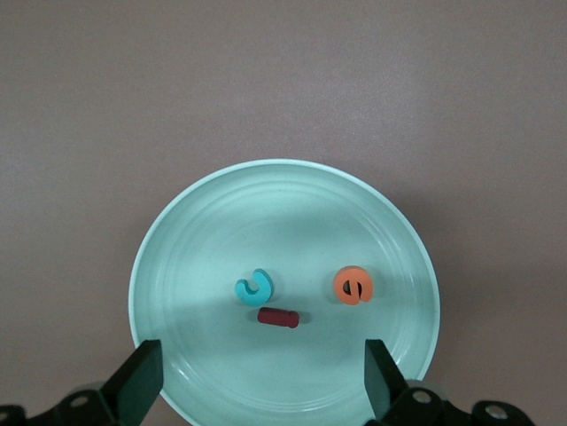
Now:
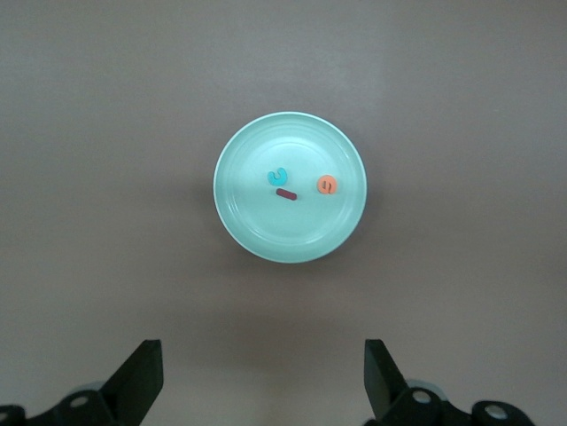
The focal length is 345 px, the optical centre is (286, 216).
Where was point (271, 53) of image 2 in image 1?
[199, 63]
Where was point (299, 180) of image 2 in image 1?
[298, 286]
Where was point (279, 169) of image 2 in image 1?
[255, 274]
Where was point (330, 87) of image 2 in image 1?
[323, 100]
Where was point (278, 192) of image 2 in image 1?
[262, 316]
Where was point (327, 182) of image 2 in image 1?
[352, 281]
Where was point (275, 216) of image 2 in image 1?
[265, 360]
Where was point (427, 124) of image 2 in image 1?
[531, 131]
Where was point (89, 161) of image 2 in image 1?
out of view
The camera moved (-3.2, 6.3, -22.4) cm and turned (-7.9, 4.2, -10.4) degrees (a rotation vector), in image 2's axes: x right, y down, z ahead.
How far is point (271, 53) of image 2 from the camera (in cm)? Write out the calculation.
In image 1: (199, 63)
Lens distortion: small
Corrected for the turn = (199, 63) rotated by (7.9, -4.2, 10.4) degrees = (200, -19)
Parallax in y = -19 - 53 = -72 px
Pixels from centre = -19 - 216 = -235 px
Depth = (focal length * move down - pixels from centre * move ahead) / parallax = (345 * 6.3 - (-235) * (-22.4)) / (-72) = (2173.5 - 5264) / (-72) = -3090.5 / (-72) = 42.9 cm
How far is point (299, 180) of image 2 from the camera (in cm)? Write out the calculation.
In image 1: (298, 286)
Lens distortion: small
Corrected for the turn = (298, 286) rotated by (7.9, -4.2, 10.4) degrees = (264, 237)
Parallax in y = 237 - 180 = 57 px
Pixels from centre = 237 - 216 = 21 px
Depth = (focal length * move down - pixels from centre * move ahead) / parallax = (345 * 6.3 - 21 * (-22.4)) / 57 = (2173.5 - (-470.4)) / 57 = 2643.9 / 57 = 46.4 cm
